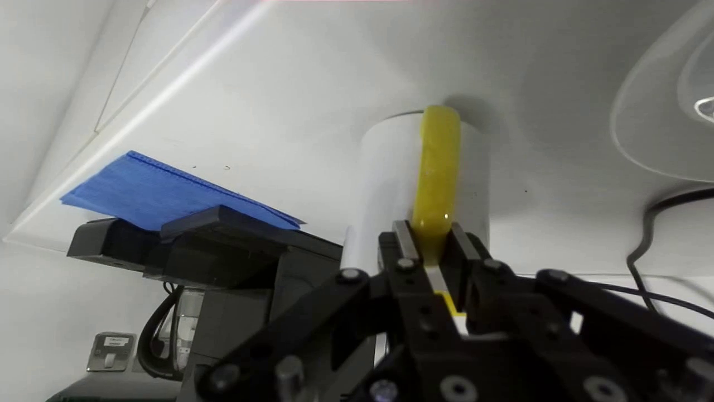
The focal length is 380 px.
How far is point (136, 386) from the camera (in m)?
0.931
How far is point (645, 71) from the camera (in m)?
0.150
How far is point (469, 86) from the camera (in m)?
0.195
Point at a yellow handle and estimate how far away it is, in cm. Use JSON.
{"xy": [438, 162], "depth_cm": 16.0}
